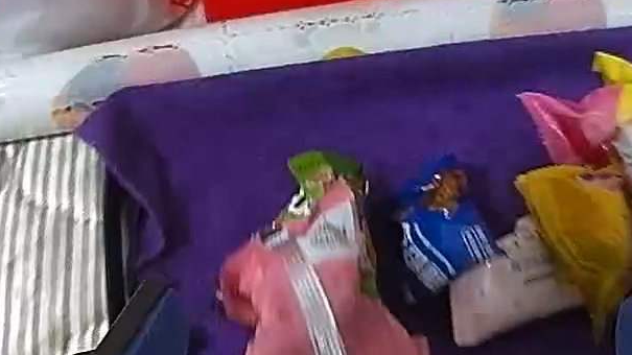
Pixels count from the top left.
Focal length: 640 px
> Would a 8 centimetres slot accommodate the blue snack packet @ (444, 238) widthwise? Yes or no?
yes
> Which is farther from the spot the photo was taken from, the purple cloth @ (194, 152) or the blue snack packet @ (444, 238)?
purple cloth
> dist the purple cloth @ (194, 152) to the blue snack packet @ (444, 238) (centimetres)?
13.9
